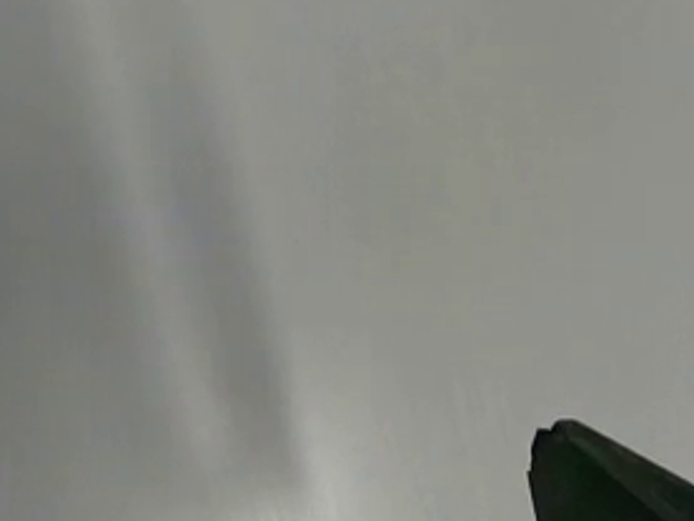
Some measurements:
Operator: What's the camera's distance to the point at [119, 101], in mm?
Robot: approximately 351mm
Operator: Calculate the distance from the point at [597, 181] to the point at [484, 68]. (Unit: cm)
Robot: approximately 6.0cm
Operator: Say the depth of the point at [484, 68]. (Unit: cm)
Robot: approximately 38.0cm
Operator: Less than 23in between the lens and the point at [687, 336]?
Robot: yes
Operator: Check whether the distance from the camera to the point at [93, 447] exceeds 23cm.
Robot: yes
